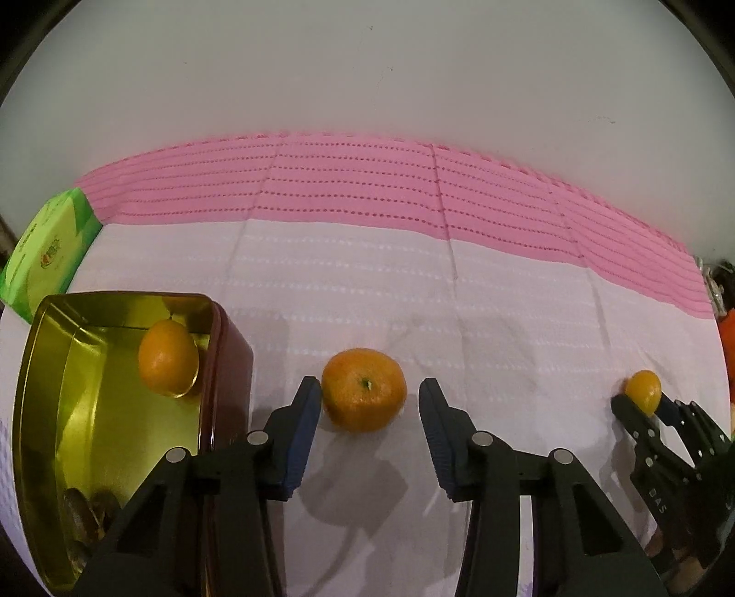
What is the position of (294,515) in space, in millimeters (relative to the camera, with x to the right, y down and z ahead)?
(-37, 101, 109)

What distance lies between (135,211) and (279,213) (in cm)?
16.4

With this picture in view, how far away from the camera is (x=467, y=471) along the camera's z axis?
0.065 metres

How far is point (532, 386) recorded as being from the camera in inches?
5.98

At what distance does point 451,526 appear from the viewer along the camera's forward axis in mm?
111

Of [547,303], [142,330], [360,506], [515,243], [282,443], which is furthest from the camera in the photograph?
[515,243]

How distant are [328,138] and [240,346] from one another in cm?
23.3

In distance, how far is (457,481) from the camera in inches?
2.45

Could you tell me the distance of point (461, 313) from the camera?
0.172 m

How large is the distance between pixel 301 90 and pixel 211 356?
269 mm

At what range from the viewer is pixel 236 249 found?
182 mm

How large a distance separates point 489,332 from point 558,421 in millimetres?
77

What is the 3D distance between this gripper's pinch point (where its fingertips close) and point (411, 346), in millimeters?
41

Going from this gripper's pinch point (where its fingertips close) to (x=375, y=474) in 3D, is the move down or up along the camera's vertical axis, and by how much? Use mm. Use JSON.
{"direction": "down", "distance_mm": 47}

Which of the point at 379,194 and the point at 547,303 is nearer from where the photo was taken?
the point at 547,303

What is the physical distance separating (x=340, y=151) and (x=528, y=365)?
0.246m

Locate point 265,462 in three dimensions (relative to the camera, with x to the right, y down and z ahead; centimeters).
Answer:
(-2.9, 4.3, 6.8)

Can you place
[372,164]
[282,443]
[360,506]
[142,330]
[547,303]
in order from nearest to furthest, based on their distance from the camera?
[282,443], [360,506], [142,330], [547,303], [372,164]

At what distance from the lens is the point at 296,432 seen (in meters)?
0.079

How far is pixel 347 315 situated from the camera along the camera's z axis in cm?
16.5

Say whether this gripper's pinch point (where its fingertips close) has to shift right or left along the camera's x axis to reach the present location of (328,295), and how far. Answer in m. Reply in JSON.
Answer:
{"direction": "left", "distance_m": 0.024}

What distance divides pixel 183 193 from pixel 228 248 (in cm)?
10.3

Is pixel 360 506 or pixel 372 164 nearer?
pixel 360 506

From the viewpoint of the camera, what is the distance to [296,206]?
0.204 metres

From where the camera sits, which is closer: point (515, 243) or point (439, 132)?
point (515, 243)

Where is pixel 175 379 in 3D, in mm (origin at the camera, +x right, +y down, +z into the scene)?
(-95, 34, 113)

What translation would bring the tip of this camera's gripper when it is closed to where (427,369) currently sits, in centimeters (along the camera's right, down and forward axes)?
(3.3, -0.2, 2.3)
